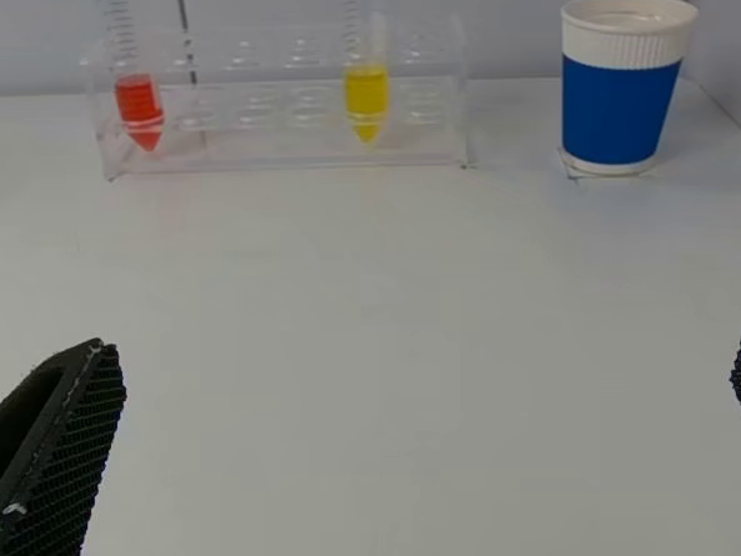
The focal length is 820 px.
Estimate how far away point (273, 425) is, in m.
0.330
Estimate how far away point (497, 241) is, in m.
0.443
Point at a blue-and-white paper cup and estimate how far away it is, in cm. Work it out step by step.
Pixel: (624, 39)
Edges: (562, 84), (674, 84)
Apparent size = 674 − 562 = 112 px
Actual size ≈ 6.3 cm
Depth = focal length × actual size ÷ apparent size = 820 × 6.3 ÷ 112 = 46.1 cm
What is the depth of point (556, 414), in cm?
32.9
